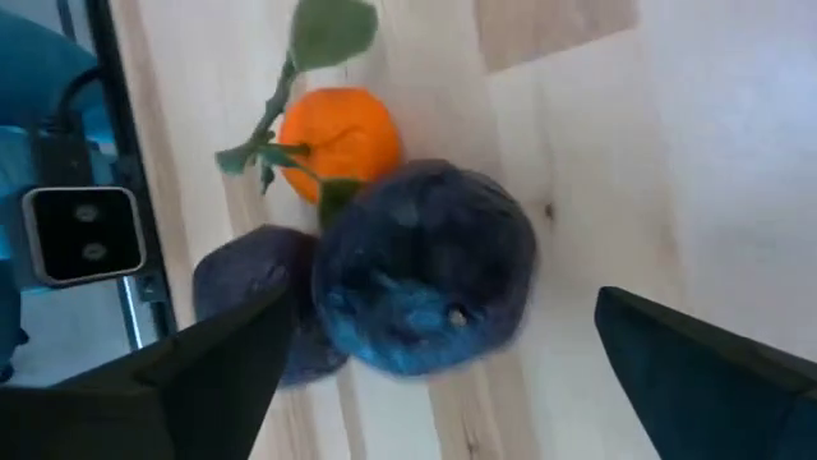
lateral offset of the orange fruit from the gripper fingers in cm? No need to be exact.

left 3 cm

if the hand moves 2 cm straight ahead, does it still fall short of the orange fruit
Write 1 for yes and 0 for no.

1

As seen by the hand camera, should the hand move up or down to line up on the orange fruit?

up

